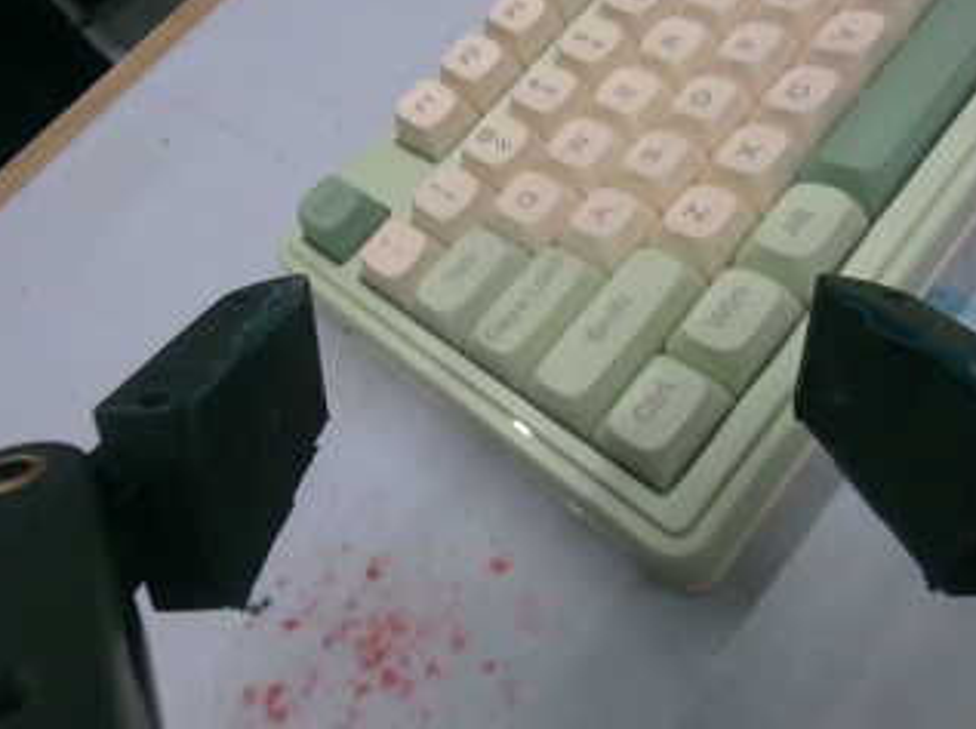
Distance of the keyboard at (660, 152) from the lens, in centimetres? 15.1cm
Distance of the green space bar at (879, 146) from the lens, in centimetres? 13.4cm
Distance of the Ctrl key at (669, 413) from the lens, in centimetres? 12.1cm
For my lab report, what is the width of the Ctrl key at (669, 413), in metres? 0.017m
